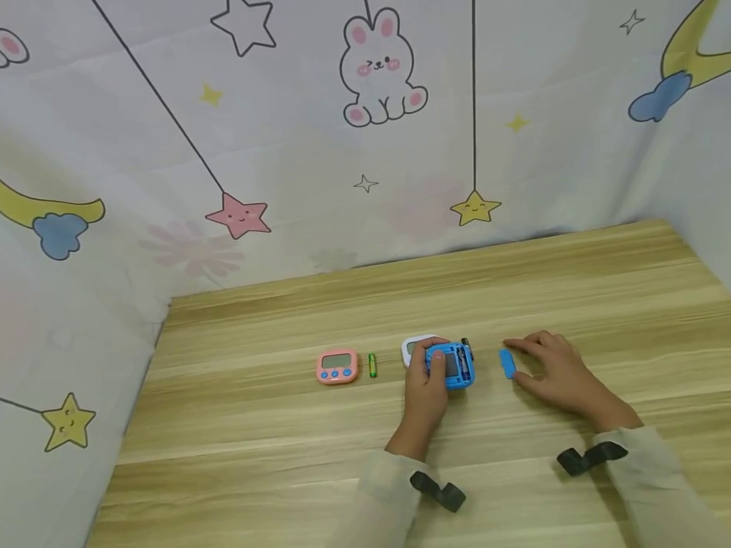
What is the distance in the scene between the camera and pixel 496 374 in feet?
1.841

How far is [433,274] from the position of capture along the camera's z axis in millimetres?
701

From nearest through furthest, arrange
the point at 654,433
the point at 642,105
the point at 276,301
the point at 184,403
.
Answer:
the point at 654,433
the point at 642,105
the point at 184,403
the point at 276,301

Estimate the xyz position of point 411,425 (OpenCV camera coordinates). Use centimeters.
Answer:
(5.9, 21.5, 47.5)

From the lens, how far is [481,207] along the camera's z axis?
2.192ft

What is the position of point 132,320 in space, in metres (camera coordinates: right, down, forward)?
(-0.423, 0.094, 0.691)

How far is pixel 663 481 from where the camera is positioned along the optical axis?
1.290 ft

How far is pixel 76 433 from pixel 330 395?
35.9 cm

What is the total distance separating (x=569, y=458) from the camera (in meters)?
0.442

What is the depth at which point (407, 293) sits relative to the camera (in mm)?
685

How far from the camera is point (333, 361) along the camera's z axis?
611 mm

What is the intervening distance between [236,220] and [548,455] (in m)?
0.600

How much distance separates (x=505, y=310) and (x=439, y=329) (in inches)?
4.59

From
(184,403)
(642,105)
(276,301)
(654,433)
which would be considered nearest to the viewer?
(654,433)

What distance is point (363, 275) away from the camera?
73.3cm

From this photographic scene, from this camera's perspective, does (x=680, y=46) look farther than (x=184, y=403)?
No

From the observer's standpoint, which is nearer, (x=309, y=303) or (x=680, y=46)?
(x=680, y=46)

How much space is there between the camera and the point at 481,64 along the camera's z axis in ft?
1.531

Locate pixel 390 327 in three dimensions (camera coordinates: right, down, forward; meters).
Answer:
(0.044, 0.102, 0.642)

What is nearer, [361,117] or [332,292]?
[361,117]

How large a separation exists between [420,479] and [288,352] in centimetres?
31.5

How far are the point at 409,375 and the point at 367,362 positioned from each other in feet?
0.379

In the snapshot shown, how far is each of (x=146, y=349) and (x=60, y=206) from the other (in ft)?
0.993
